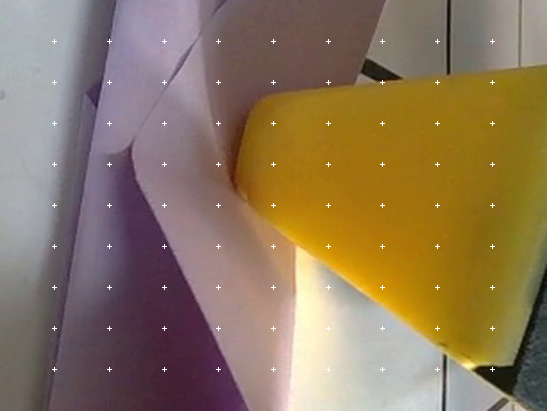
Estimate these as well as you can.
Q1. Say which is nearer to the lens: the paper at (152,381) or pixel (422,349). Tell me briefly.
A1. the paper at (152,381)

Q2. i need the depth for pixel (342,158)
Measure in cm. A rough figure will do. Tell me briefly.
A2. Roughly 9 centimetres from the viewpoint.

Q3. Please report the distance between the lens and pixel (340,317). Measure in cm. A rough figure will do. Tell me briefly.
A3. I'd say 14 centimetres.

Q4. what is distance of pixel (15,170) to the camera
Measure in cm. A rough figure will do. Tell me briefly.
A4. 7 centimetres or so.

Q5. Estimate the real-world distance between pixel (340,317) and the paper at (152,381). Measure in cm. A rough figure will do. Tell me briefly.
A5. About 6 centimetres apart.

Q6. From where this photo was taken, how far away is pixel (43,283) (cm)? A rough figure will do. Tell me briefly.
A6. It's roughly 8 centimetres from the lens.

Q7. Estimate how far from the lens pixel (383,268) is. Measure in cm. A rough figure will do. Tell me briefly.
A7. Around 8 centimetres.

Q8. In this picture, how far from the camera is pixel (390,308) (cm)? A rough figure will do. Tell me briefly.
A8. The camera is 8 centimetres from pixel (390,308).

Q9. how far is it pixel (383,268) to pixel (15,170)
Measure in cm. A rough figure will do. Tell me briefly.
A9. About 4 centimetres, straight-line.

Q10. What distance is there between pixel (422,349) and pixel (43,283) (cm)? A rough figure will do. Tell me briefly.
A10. ~13 centimetres

